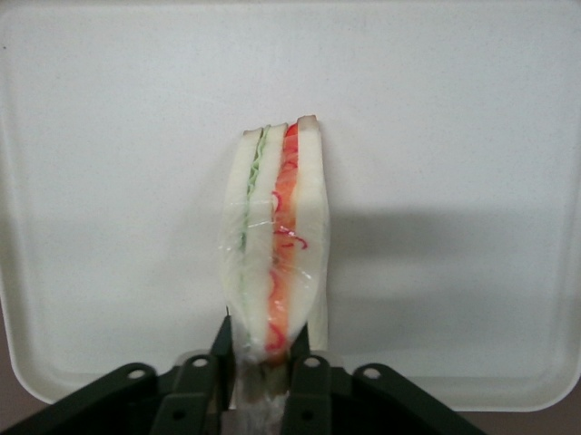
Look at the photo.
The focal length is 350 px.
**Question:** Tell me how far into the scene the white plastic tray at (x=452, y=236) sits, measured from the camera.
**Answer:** Around 22.3 centimeters.

